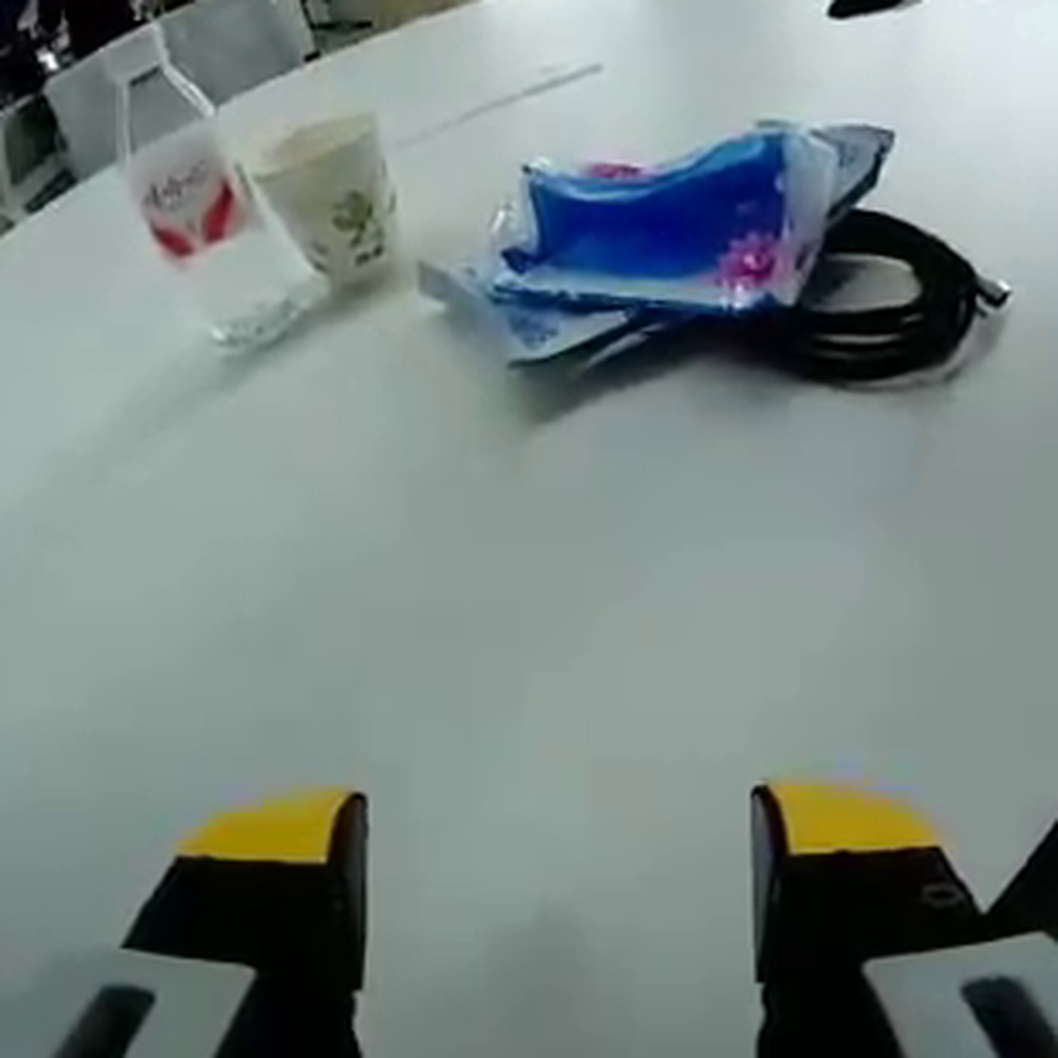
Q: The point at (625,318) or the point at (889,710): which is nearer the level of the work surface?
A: The point at (889,710)
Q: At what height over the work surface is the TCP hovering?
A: 2.2 inches
